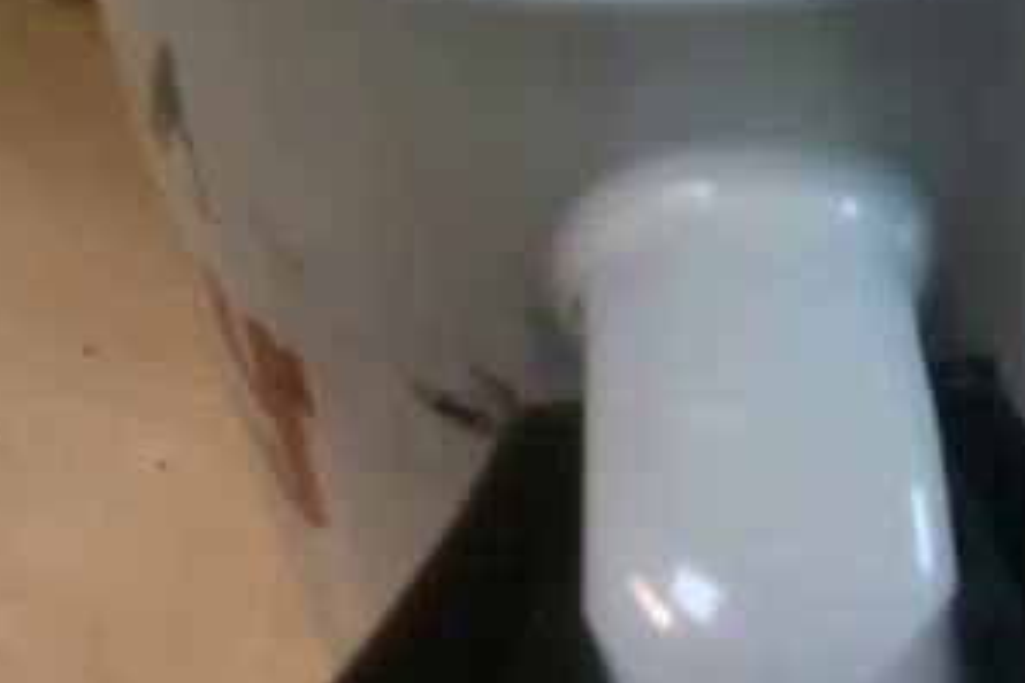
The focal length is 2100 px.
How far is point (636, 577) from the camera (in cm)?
8.8
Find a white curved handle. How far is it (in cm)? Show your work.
Pixel: (771, 574)
Edge pixels: (585, 521), (943, 495)
Span in pixels = √((943 − 585)² + (521 − 495)²) = 359 px
Physical span ≈ 1.5 cm
Depth = focal length × physical span / span in pixels = 2100 × 1.5 / 359 = 8.8 cm
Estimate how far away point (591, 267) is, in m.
0.105
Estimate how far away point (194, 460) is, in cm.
29.5
